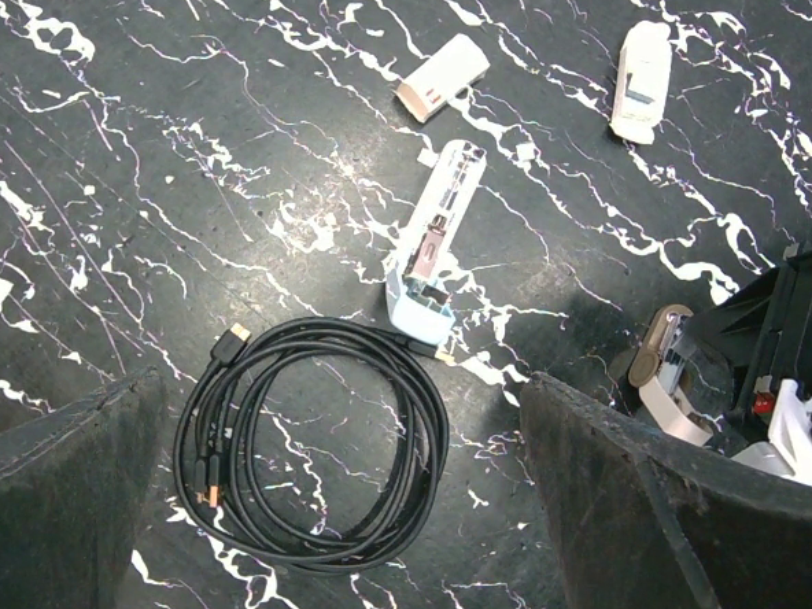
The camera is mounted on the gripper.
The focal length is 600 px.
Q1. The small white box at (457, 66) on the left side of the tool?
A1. no

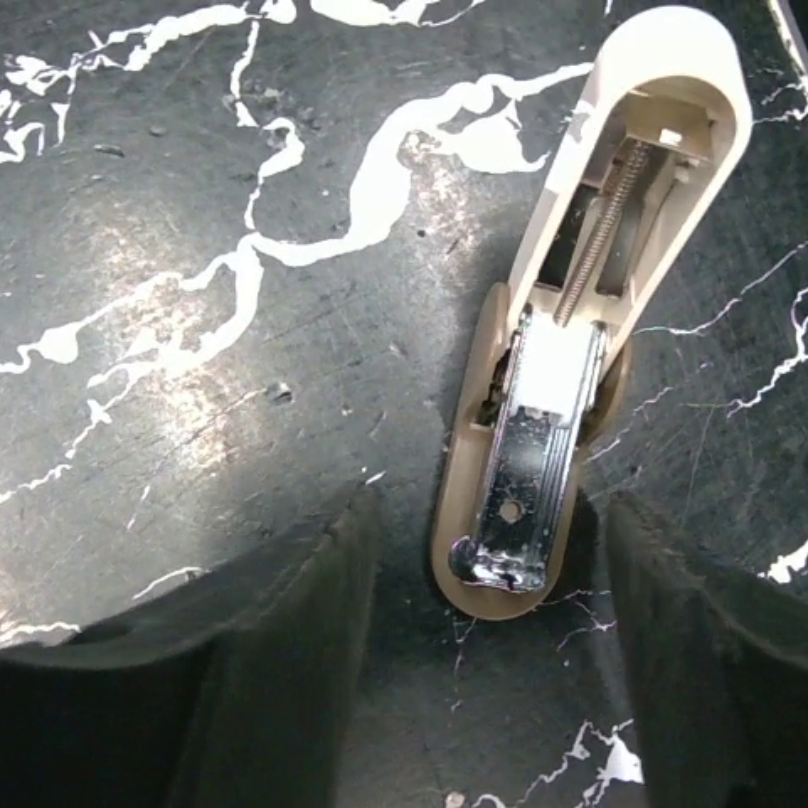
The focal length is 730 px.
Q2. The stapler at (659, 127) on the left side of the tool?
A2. no

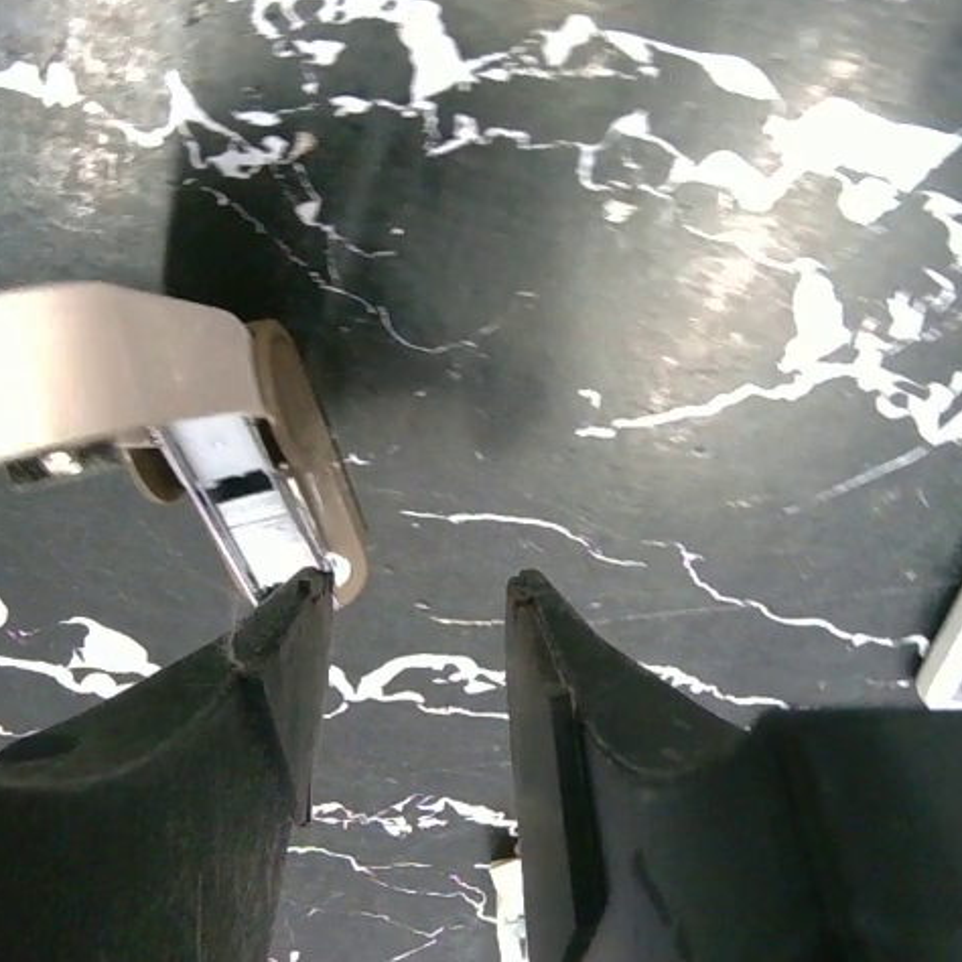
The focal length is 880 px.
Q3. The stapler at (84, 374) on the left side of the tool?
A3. yes

